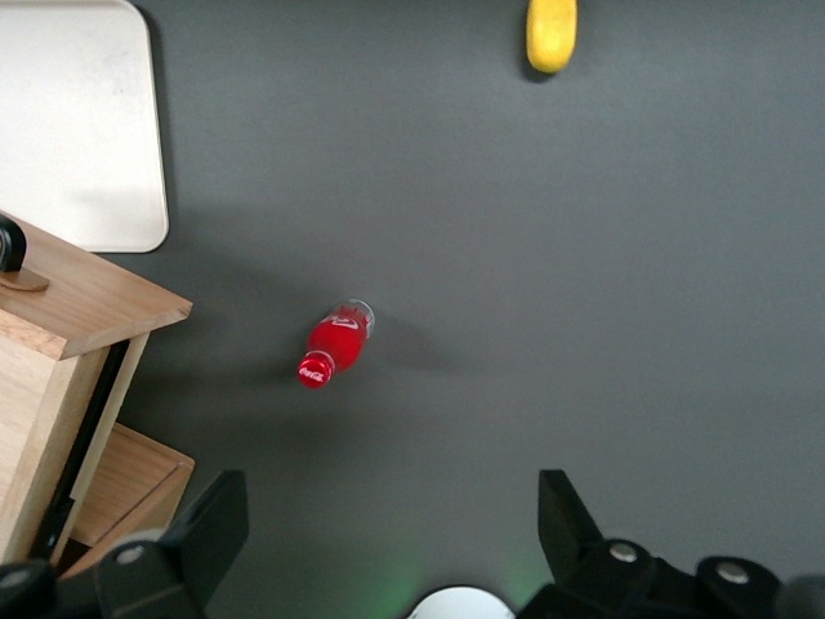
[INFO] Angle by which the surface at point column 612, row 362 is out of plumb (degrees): 90
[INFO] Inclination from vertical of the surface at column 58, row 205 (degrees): 90
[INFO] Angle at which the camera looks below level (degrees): 78
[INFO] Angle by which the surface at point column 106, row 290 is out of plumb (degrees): 0
